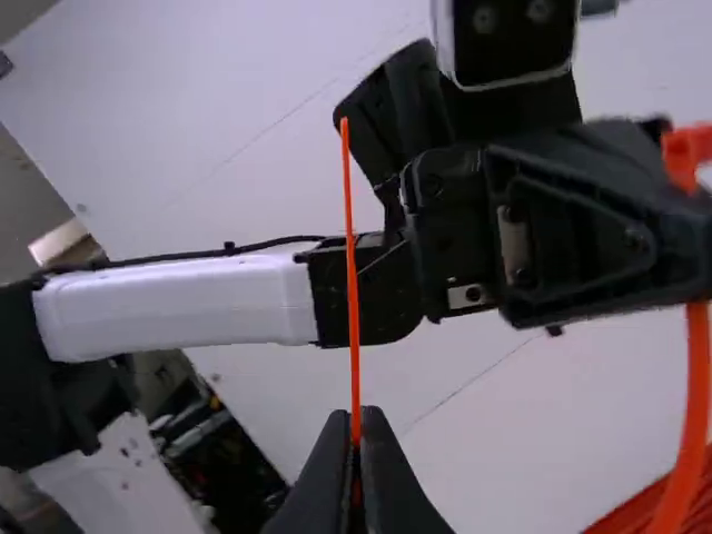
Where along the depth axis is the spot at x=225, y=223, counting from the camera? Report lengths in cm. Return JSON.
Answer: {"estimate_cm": 77.0}
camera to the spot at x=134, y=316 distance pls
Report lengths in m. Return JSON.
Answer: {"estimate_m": 0.270}
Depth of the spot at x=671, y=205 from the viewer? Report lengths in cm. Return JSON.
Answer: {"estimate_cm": 8.5}
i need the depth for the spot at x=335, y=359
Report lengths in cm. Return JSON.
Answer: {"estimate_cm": 80.3}
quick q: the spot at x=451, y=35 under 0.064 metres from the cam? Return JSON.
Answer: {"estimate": false}
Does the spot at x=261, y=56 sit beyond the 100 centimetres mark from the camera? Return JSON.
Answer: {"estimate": false}
